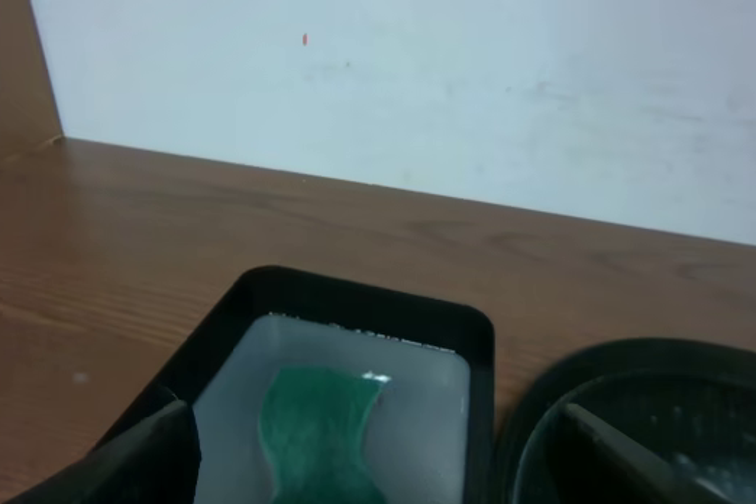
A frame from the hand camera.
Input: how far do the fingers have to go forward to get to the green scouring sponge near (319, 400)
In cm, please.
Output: 13.8 cm along the approach axis.
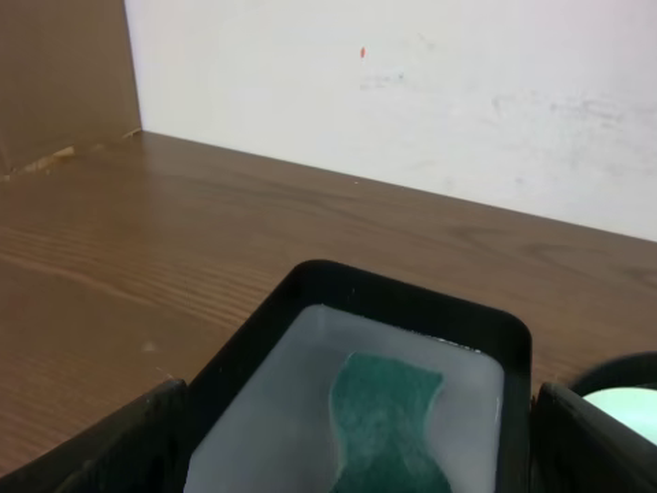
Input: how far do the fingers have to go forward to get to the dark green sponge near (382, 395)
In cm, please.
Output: 13.3 cm along the approach axis.
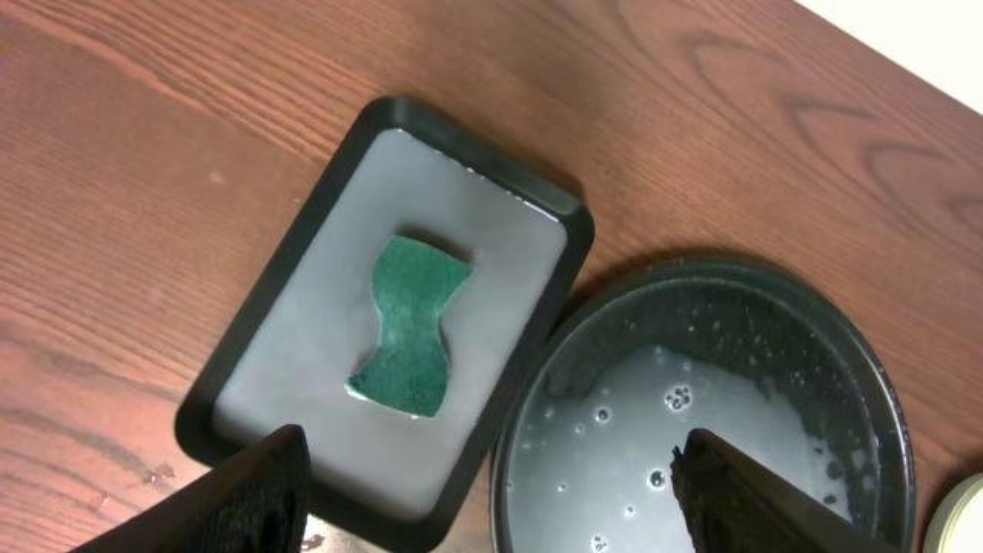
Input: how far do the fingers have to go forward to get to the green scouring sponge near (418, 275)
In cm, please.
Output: 24.2 cm along the approach axis.
